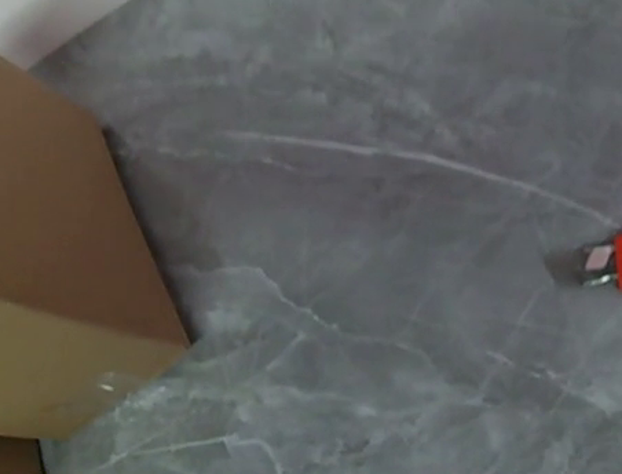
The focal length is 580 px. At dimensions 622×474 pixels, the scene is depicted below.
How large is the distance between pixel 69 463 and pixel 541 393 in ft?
1.020

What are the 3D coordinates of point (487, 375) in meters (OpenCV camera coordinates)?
(0.093, 0.072, 0.289)

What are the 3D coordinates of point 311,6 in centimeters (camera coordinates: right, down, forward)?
(0.1, -17.4, 41.9)

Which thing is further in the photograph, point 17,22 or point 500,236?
point 17,22

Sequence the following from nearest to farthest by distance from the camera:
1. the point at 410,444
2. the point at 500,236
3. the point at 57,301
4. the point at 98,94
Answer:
the point at 57,301 < the point at 410,444 < the point at 500,236 < the point at 98,94

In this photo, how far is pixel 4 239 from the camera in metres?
0.249

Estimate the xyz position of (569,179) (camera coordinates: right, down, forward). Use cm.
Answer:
(14.7, -3.2, 30.6)

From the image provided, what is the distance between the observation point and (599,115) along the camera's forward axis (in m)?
0.311

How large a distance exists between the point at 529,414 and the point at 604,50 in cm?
22.7

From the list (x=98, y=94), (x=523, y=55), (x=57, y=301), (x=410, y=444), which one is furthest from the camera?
(x=98, y=94)

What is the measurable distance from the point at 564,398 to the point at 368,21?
0.281m

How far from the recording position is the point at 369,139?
36.1cm

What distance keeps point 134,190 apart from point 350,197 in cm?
16.9

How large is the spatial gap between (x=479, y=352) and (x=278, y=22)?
28.2 cm

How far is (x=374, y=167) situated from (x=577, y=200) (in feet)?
0.407

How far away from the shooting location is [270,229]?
36.5cm

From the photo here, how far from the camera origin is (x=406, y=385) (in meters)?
0.303

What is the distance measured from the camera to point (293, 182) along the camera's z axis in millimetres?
371

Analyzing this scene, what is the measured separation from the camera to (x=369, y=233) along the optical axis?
0.341 meters

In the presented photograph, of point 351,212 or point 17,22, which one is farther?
point 17,22

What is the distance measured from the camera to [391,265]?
329 millimetres

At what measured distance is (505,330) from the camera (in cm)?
29.3

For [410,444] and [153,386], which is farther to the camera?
[153,386]
